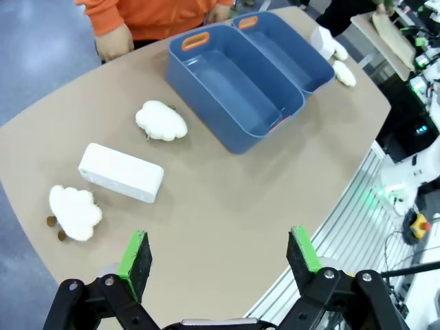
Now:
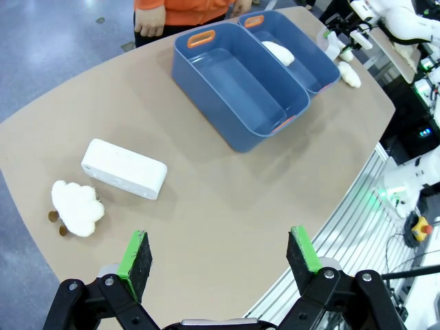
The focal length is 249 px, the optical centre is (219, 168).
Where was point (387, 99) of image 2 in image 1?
[382, 97]
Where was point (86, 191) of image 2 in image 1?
[83, 195]
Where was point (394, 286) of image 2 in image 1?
[394, 283]
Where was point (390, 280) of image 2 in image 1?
[390, 278]
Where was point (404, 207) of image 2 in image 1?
[402, 205]
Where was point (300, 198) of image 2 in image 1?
[297, 198]
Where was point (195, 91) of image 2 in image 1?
[190, 94]
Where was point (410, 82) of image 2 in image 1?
[405, 79]
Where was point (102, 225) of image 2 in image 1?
[99, 229]
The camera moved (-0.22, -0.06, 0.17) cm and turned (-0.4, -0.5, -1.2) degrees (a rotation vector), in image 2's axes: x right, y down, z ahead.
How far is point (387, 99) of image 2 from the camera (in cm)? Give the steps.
Match in image 1: (382, 97)
Lens distortion: too large to triangulate
Depth by eye ≈ 84.0 cm
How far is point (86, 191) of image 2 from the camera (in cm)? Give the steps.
Match in image 1: (83, 195)
Lens distortion: too large to triangulate
Depth by eye ≈ 36.2 cm
